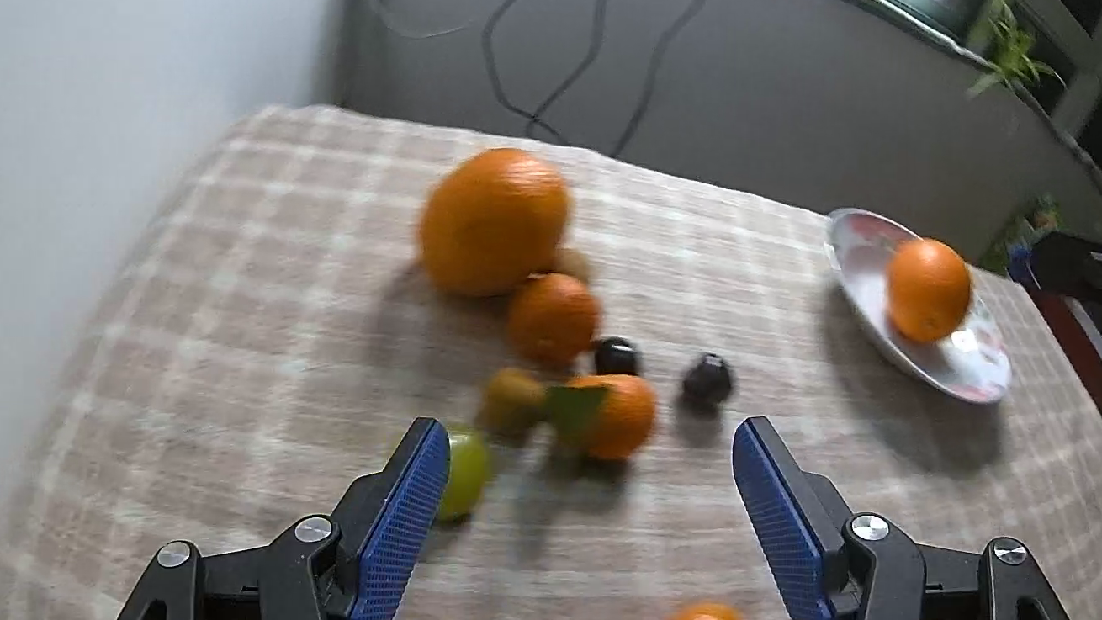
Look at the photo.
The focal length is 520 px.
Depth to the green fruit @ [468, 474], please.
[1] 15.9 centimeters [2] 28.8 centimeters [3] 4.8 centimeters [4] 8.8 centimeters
[1]
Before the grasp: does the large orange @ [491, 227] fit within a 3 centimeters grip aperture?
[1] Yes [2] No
[2]
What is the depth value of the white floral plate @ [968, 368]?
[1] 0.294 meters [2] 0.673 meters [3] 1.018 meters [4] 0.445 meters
[1]
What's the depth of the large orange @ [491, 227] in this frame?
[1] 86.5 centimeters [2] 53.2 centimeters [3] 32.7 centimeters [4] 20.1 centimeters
[4]
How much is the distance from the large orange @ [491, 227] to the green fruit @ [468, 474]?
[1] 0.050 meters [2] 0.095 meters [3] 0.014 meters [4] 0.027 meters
[2]
